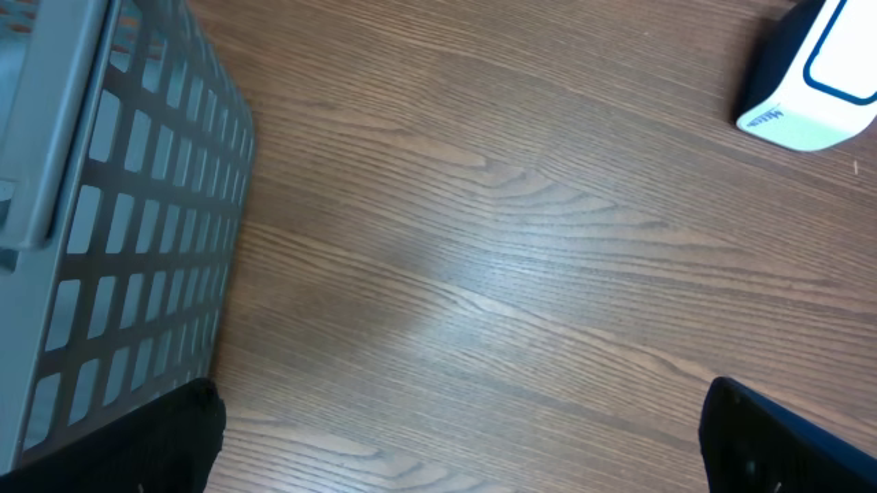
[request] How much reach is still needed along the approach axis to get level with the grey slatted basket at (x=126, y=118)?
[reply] 4.1 inches.
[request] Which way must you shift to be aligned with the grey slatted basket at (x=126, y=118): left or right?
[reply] Left.
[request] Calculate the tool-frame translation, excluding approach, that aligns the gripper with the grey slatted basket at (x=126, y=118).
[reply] 4.8 inches to the left, 1.7 inches up.
